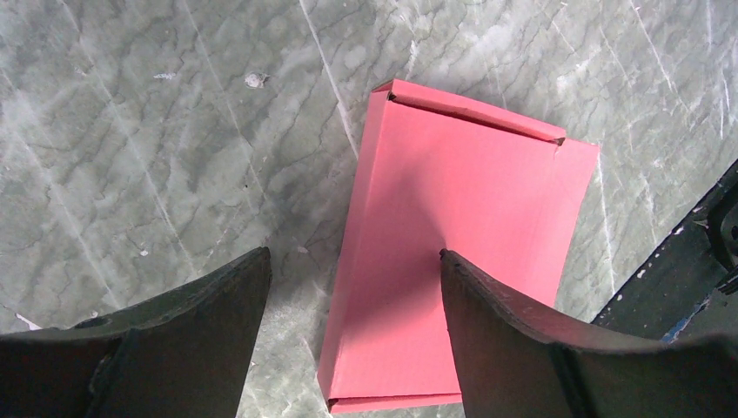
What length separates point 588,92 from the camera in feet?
0.62

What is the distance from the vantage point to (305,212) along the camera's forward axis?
0.508ft

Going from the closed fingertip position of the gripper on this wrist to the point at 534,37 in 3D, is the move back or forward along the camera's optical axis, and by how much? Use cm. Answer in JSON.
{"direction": "forward", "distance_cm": 2.4}

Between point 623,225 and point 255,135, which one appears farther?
point 623,225

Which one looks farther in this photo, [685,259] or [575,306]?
[685,259]

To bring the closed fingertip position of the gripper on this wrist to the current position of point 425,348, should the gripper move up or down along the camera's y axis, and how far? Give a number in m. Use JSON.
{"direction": "down", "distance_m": 0.040}

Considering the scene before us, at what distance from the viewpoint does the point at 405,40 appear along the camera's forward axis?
15.4 centimetres

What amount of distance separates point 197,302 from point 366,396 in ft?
0.30

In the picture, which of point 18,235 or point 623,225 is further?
point 623,225

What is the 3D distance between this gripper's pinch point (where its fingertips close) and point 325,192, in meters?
0.03

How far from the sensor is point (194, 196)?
5.50 inches

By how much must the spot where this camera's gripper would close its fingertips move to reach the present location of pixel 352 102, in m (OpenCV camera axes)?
(0.000, -0.061, 0.002)

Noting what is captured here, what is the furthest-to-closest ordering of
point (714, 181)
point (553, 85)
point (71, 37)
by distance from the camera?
point (714, 181)
point (553, 85)
point (71, 37)

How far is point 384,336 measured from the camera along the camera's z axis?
5.88 inches

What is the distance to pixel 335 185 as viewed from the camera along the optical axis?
0.16 metres

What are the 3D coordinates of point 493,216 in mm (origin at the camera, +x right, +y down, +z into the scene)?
(52, 2, 155)

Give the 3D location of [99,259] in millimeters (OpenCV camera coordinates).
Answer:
(-96, 17, 134)

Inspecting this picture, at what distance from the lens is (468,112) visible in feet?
0.47

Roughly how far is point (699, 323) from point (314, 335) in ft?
0.88

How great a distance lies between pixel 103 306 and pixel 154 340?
88 millimetres

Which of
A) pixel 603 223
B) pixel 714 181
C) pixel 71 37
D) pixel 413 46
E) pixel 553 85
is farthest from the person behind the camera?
pixel 714 181

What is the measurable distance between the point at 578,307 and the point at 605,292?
2.2 centimetres

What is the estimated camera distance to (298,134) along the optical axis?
0.15m

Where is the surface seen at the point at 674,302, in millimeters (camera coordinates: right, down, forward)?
(205, 61, 248)

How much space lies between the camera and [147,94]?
5.04 inches

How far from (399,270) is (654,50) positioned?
186 mm

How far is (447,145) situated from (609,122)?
116 millimetres
